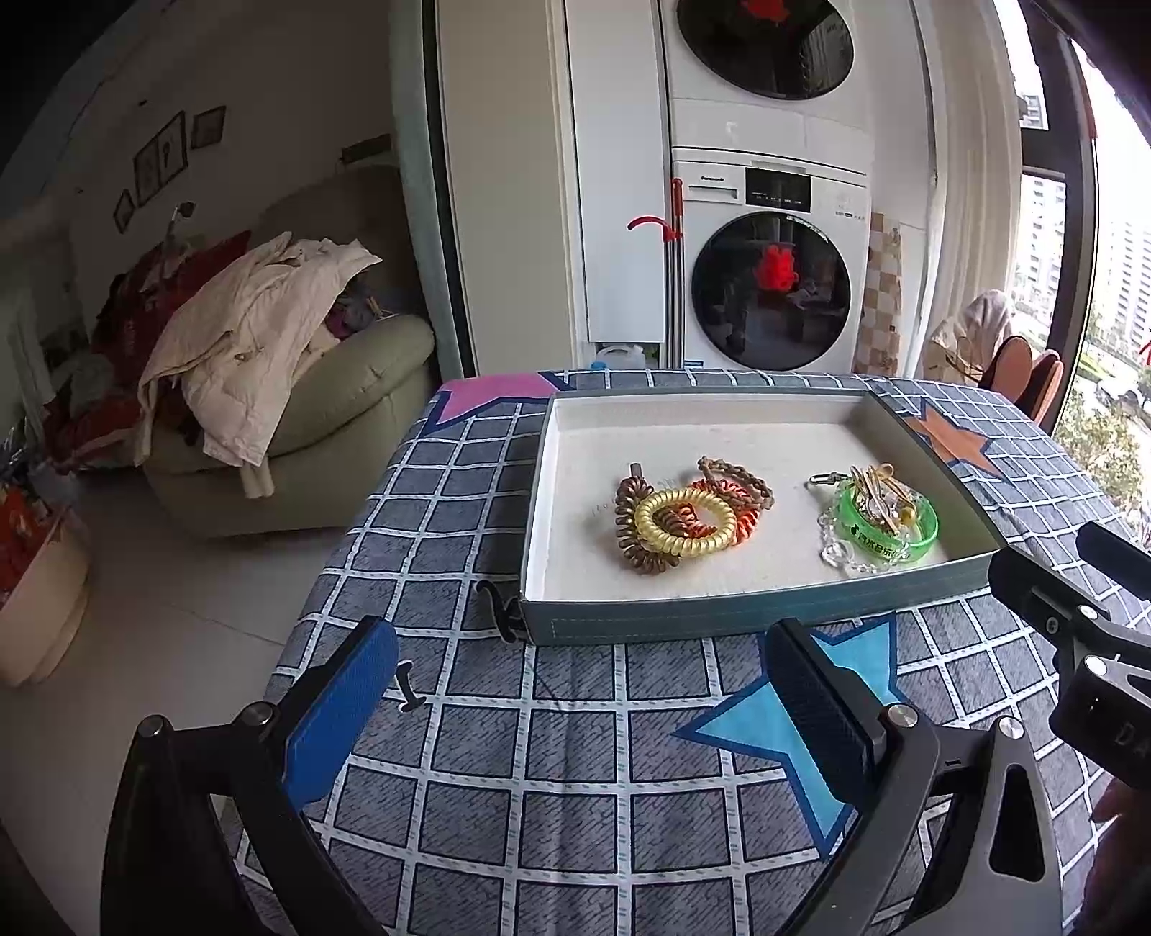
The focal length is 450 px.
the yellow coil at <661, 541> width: 57 mm
